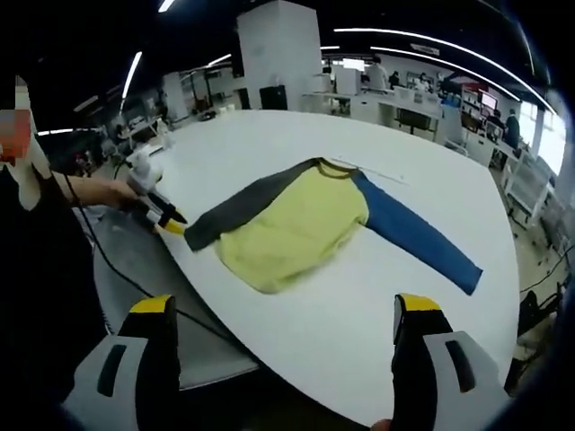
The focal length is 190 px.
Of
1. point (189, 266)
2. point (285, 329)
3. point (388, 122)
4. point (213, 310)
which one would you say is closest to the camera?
point (285, 329)

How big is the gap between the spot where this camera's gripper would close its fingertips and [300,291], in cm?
18.4

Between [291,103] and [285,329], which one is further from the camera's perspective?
[291,103]

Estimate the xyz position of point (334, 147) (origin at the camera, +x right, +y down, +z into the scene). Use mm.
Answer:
(200, -270, 707)

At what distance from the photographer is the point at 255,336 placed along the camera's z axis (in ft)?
0.799

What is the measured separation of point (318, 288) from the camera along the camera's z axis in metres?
0.297

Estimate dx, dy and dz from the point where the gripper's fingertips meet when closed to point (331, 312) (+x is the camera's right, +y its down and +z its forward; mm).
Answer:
(61, 96, 134)

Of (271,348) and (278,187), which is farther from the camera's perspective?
(278,187)

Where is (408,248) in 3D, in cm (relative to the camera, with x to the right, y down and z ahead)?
(25.2, 6.7, 32.5)

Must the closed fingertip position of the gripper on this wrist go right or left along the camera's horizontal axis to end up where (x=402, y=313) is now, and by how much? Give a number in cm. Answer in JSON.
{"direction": "right", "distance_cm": 5.0}

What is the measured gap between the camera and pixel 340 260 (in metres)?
0.333

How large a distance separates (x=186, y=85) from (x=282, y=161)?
5921mm

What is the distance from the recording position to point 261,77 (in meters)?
2.630

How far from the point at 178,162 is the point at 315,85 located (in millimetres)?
2378

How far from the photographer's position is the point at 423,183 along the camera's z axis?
0.487 m

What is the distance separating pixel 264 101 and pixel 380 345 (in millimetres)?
3150

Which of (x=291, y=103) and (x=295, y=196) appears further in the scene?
(x=291, y=103)

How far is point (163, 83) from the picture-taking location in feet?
12.013

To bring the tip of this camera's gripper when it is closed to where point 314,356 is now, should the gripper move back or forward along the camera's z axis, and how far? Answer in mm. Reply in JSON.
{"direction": "forward", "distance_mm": 84}

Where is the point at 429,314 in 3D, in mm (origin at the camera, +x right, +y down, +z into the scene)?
(73, 50, 65)

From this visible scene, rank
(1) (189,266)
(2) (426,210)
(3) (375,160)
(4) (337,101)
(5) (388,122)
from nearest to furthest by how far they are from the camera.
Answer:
(1) (189,266) → (2) (426,210) → (3) (375,160) → (5) (388,122) → (4) (337,101)

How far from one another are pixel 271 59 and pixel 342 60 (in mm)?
2682

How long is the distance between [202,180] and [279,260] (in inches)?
17.69

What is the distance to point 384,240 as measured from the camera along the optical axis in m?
0.352

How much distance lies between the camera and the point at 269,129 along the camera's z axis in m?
0.974

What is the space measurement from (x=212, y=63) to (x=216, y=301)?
20.565ft

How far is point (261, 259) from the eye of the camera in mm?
341
